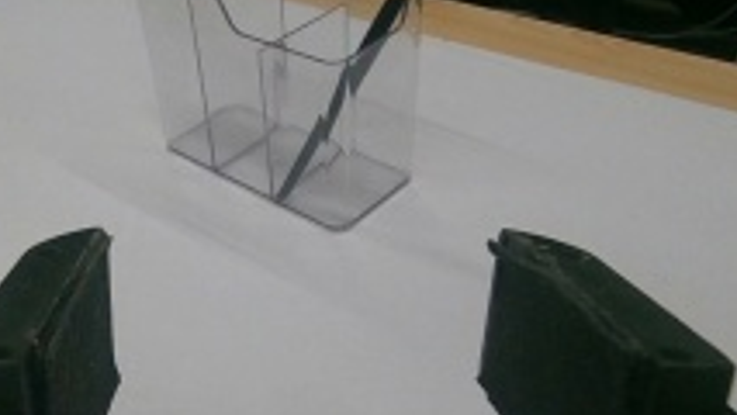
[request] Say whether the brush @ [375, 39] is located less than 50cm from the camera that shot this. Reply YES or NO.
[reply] YES.
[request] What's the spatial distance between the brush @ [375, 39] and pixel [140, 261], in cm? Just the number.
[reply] 14.4
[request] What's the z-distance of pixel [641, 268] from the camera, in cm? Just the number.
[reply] 33.7
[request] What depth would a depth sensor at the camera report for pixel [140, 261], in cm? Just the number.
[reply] 33.7
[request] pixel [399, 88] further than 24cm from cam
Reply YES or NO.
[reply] YES.
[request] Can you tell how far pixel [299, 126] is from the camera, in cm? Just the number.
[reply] 32.8
